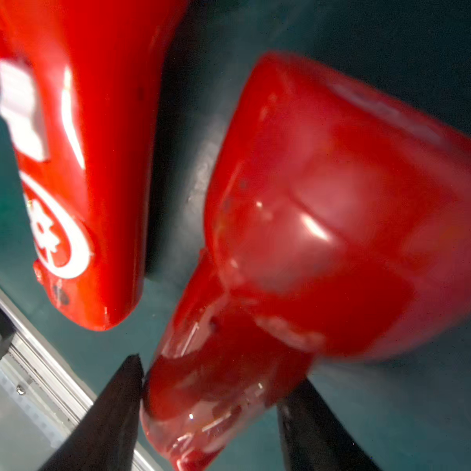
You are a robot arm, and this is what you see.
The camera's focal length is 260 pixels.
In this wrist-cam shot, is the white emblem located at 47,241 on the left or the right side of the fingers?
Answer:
left
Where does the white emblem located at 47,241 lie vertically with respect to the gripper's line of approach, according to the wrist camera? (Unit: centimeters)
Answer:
up 5.1
